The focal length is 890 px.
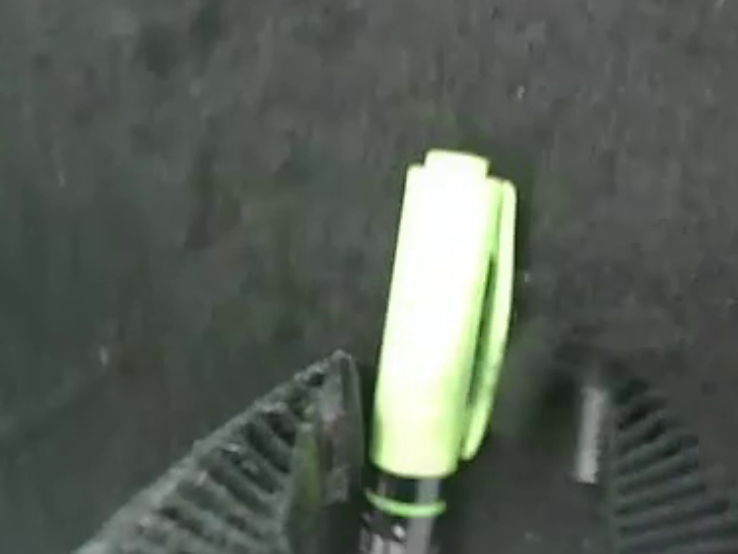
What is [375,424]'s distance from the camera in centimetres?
12.0

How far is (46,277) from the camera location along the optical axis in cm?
12.9

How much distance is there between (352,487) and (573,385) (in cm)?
3.4

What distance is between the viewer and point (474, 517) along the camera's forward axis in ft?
0.424

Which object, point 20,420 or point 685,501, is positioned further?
point 20,420

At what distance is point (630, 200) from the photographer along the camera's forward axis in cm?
11.8

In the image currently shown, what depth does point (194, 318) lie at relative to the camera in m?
0.129

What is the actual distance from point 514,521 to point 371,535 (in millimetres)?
23

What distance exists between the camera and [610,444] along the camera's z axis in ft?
0.349

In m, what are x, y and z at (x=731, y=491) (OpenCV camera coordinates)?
(0.040, 0.024, 0.098)

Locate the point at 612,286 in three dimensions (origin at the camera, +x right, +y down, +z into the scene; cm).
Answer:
(3.3, 0.1, 12.1)

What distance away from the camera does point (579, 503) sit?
12.7 cm

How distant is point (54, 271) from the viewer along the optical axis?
0.129 meters

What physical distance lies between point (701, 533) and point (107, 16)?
97 millimetres

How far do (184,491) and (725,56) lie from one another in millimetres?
86

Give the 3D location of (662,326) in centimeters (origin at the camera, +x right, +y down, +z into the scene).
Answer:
(4.0, 0.7, 12.1)

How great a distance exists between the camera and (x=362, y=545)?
121 mm
